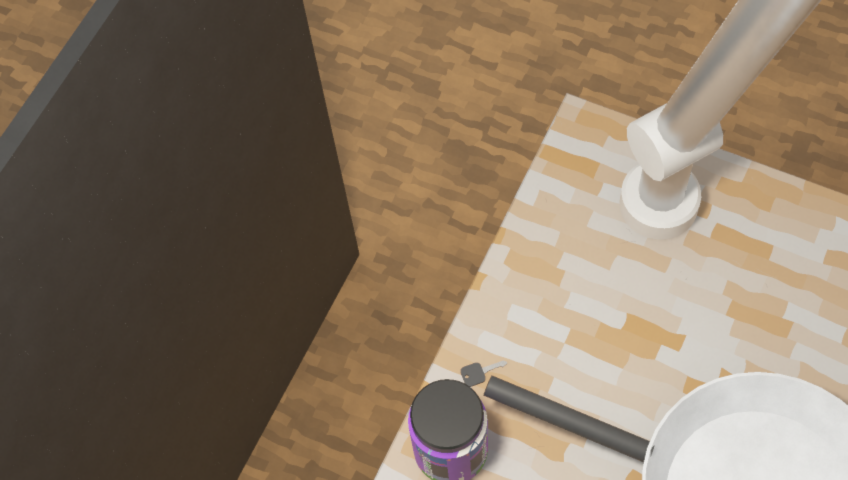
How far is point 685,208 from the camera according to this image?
1386 millimetres

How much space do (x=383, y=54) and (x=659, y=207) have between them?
115.5cm

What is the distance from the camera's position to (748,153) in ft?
7.57

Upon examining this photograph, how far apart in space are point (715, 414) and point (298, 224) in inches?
31.02

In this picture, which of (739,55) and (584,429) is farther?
(584,429)

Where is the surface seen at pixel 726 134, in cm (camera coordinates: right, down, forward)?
(54.1, -18.9, 232.7)

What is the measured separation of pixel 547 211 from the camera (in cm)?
143.3

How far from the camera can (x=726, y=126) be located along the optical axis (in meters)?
2.33

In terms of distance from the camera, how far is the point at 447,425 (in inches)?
47.61

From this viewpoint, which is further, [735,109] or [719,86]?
[735,109]

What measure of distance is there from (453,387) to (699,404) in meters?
0.26

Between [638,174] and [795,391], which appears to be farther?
[638,174]

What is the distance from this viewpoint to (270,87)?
63.65 inches

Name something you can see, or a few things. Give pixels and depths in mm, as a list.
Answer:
- jar [448,430]: 1207 mm

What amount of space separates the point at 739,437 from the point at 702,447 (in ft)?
0.13

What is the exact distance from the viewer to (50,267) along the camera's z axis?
1275 mm

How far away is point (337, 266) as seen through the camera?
216.4 centimetres

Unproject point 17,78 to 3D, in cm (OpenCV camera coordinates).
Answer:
(-76.9, -30.6, 246.2)
